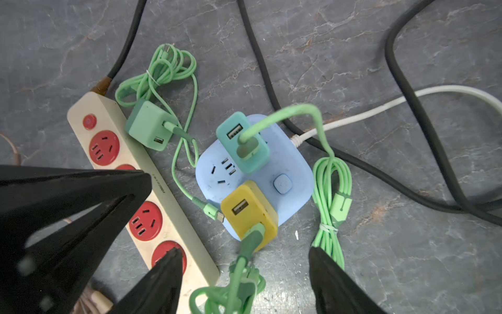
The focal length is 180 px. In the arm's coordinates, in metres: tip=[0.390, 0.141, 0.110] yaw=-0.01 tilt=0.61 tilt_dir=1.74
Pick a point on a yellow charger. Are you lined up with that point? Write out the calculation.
Yellow charger: pixel (246, 207)
Spot straight below the gripper: (246, 256)
Error right in the image ~ -0.002 m
Error up in the image ~ 0.021 m
Image right, in the arm's axes = (cos(yaw), sin(yaw)) = (cos(-0.01), sin(-0.01)) = (1.000, -0.010)
Image up, in the arm's axes = (-sin(yaw), cos(yaw)) = (0.010, 1.000)
Move = error right * image right + error up * image up = -0.002 * (1.000, -0.010) + 0.021 * (0.010, 1.000) = (-0.002, 0.021) m
Target = tip + move = (0.390, 0.141) + (-0.002, 0.021) = (0.388, 0.162) m
Length of the move = sqrt((-0.002)**2 + 0.021**2) = 0.021 m
Lined up (within 0.02 m)? 0.021 >= 0.02, so no
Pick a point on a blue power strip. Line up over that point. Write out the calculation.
Blue power strip: pixel (285, 178)
Spot straight below the gripper: (246, 256)
Error right in the image ~ 0.028 m
Error up in the image ~ 0.041 m
Image right, in the arm's axes = (cos(yaw), sin(yaw)) = (cos(-0.01), sin(-0.01)) = (1.000, -0.010)
Image up, in the arm's axes = (-sin(yaw), cos(yaw)) = (0.010, 1.000)
Move = error right * image right + error up * image up = 0.028 * (1.000, -0.010) + 0.041 * (0.010, 1.000) = (0.028, 0.041) m
Target = tip + move = (0.390, 0.141) + (0.028, 0.041) = (0.418, 0.182) m
Length of the move = sqrt(0.028**2 + 0.041**2) = 0.050 m
Lined up already (within 0.02 m)? 0.050 >= 0.02, so no
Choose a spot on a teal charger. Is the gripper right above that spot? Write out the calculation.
Teal charger: pixel (250, 154)
Spot straight below the gripper: (246, 256)
Error right in the image ~ 0.000 m
Error up in the image ~ 0.055 m
Image right, in the arm's axes = (cos(yaw), sin(yaw)) = (cos(-0.01), sin(-0.01)) = (1.000, -0.010)
Image up, in the arm's axes = (-sin(yaw), cos(yaw)) = (0.010, 1.000)
Move = error right * image right + error up * image up = 0.000 * (1.000, -0.010) + 0.055 * (0.010, 1.000) = (0.001, 0.055) m
Target = tip + move = (0.390, 0.141) + (0.001, 0.055) = (0.391, 0.196) m
Length of the move = sqrt(0.001**2 + 0.055**2) = 0.055 m
Lined up (within 0.02 m)? 0.055 >= 0.02, so no
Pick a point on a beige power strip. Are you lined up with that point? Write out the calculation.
Beige power strip: pixel (96, 118)
Spot straight below the gripper: (246, 256)
Error right in the image ~ -0.181 m
Error up in the image ~ 0.103 m
Image right, in the arm's axes = (cos(yaw), sin(yaw)) = (cos(-0.01), sin(-0.01)) = (1.000, -0.010)
Image up, in the arm's axes = (-sin(yaw), cos(yaw)) = (0.010, 1.000)
Move = error right * image right + error up * image up = -0.181 * (1.000, -0.010) + 0.103 * (0.010, 1.000) = (-0.180, 0.105) m
Target = tip + move = (0.390, 0.141) + (-0.180, 0.105) = (0.210, 0.246) m
Length of the move = sqrt((-0.180)**2 + 0.105**2) = 0.208 m
Lined up (within 0.02 m)? 0.208 >= 0.02, so no
